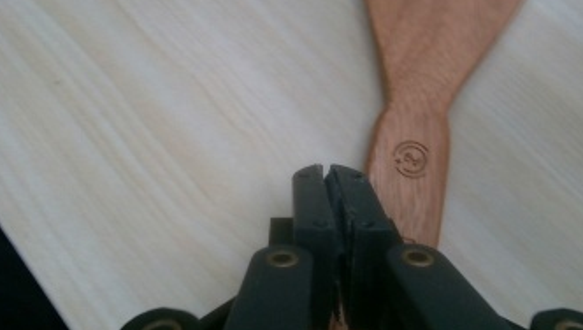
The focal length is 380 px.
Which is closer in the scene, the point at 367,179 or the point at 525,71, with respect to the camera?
the point at 367,179

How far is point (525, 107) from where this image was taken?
130 mm

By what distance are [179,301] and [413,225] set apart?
0.068 meters

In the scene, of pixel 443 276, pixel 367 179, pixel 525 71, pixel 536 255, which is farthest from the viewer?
pixel 525 71

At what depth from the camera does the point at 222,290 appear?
110mm

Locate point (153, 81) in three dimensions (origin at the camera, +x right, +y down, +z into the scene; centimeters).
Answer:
(-4.7, -2.9, 13.1)

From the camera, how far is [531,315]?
110mm

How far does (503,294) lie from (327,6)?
0.113 meters

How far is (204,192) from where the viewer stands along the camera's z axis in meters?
0.119

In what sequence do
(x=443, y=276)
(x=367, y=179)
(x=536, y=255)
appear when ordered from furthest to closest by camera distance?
(x=536, y=255), (x=367, y=179), (x=443, y=276)

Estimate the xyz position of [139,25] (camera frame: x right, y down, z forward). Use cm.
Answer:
(-5.5, -5.0, 13.8)

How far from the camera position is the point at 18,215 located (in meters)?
0.115

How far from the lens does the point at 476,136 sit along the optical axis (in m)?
0.126

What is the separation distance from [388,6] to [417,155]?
0.061 meters

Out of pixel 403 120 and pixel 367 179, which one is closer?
pixel 367 179

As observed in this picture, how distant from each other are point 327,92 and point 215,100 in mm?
38

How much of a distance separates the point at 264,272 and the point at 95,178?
3.16 inches

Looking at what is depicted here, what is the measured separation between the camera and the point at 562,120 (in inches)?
5.07

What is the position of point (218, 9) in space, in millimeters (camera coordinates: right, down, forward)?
(-27, -57, 141)

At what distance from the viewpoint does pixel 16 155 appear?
4.78 inches

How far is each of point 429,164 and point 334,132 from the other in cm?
3.1

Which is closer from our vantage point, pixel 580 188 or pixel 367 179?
pixel 367 179

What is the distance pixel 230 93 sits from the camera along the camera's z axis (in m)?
0.130
